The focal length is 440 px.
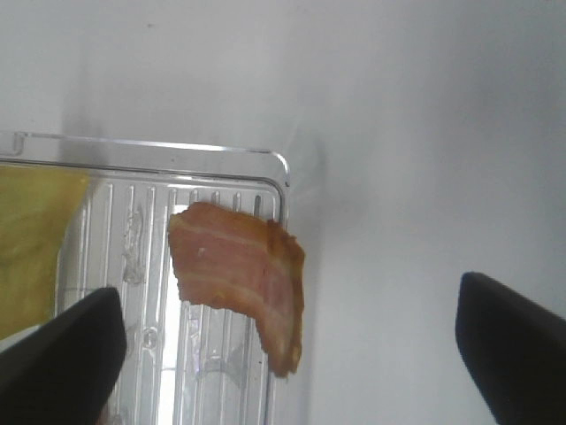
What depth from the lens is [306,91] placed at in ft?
0.720

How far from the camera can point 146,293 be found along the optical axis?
9.03 inches

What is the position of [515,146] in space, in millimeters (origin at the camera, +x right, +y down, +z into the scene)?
(111, -24, 213)

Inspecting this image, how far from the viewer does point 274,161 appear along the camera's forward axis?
22.1 cm

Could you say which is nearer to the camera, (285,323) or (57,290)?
(285,323)

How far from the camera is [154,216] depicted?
228mm

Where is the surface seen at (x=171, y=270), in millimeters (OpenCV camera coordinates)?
(-57, 38, 228)

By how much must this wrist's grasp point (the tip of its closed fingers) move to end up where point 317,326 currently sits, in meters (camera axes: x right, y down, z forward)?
(0.017, 0.034, 0.103)

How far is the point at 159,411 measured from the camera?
231mm

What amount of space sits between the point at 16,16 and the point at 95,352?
202 mm

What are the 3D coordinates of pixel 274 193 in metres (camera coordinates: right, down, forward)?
(-0.004, -0.001, 0.222)

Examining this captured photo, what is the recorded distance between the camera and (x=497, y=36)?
21.2 centimetres

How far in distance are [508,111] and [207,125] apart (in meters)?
0.146

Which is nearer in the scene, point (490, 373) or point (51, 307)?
point (490, 373)

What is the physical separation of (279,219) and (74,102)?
121 millimetres

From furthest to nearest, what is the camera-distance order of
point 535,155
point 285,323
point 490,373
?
point 535,155, point 285,323, point 490,373

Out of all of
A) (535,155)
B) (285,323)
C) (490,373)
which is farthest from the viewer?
(535,155)

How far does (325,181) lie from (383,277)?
0.055 metres

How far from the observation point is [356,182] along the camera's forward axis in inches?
8.63

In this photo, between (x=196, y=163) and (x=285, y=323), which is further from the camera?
(x=196, y=163)

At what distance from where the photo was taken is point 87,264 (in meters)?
0.231

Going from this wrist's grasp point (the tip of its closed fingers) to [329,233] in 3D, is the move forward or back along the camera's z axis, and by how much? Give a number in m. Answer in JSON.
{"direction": "forward", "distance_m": 0.101}

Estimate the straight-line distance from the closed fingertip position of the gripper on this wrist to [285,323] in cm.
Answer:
3.2

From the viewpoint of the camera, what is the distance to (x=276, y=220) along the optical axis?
222 millimetres

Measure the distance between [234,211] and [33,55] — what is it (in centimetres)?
13.1

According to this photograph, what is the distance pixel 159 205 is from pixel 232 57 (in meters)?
0.084

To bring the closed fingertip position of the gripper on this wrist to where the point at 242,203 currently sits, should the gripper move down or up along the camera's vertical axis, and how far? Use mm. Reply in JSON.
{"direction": "up", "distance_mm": 28}
